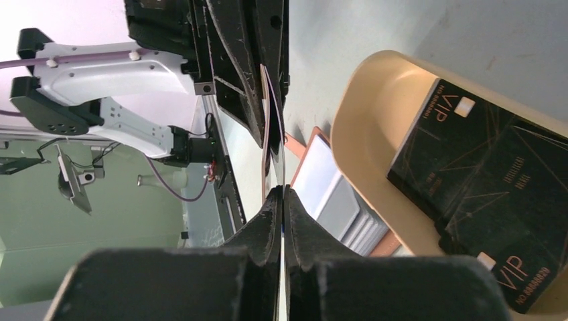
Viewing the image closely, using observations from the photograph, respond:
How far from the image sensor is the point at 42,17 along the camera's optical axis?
2.161 feet

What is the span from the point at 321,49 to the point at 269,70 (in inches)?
7.70

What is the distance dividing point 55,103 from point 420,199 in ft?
1.414

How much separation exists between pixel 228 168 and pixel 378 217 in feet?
1.504

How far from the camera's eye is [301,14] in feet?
1.290

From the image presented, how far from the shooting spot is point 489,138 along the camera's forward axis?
6.61 inches

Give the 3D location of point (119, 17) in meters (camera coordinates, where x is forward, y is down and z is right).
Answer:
(0.707, -0.354, -0.413)

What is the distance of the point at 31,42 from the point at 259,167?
0.340 metres

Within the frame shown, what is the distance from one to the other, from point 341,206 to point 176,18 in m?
0.228

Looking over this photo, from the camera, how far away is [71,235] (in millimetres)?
1561

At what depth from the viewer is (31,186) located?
1375mm

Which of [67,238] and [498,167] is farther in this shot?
[67,238]

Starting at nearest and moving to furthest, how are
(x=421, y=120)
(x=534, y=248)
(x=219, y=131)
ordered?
(x=534, y=248)
(x=421, y=120)
(x=219, y=131)

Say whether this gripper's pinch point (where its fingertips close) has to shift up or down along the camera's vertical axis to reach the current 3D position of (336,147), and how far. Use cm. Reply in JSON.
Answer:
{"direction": "up", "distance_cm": 2.8}

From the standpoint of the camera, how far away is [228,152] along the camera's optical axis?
0.668 m

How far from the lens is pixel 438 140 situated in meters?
0.197

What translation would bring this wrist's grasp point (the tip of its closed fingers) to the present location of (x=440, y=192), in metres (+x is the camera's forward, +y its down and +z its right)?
(0.045, 0.005, 0.106)

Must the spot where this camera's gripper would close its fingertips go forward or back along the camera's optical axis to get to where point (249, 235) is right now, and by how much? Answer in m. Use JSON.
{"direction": "back", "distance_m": 0.064}

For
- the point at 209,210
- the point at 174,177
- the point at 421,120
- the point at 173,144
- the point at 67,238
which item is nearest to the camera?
the point at 421,120

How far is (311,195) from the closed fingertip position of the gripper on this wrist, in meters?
0.195

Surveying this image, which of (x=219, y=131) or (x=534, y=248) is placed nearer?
(x=534, y=248)

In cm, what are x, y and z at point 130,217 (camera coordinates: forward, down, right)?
(159.0, 31.6, -86.2)

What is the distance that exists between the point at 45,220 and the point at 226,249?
6.323 ft

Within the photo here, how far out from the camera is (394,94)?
0.243 m

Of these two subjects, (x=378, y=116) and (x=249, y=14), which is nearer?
(x=249, y=14)

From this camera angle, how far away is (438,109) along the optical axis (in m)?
0.197

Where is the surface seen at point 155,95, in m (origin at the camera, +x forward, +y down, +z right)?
(0.906, -0.206, -0.412)
